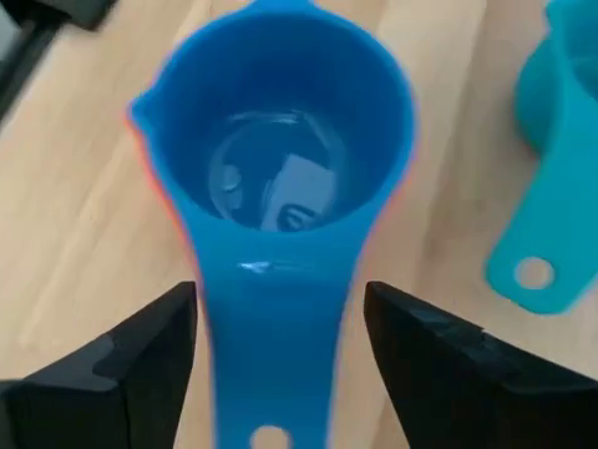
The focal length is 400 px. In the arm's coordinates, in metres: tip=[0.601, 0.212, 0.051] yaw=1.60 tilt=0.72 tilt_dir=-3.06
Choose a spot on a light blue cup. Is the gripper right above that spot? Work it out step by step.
Light blue cup: pixel (591, 182)
Going straight down, the gripper lands at: (288, 295)
Error right in the image ≈ 0.099 m
Error up in the image ≈ 0.038 m
Image right, in the arm's axes = (cos(yaw), sin(yaw)) = (cos(1.60), sin(1.60)) = (-0.029, 1.000)
Image up, in the arm's axes = (-sin(yaw), cos(yaw)) = (-1.000, -0.029)
Move = error right · image right + error up · image up = 0.099 · (-0.029, 1.000) + 0.038 · (-1.000, -0.029) = (-0.041, 0.098) m
Goal = tip + move = (0.601, 0.212) + (-0.041, 0.098) = (0.560, 0.310) m
Length of the move = √((-0.041)² + 0.098²) = 0.106 m
Lined up (within 0.02 m)? 0.106 ≥ 0.02, so no
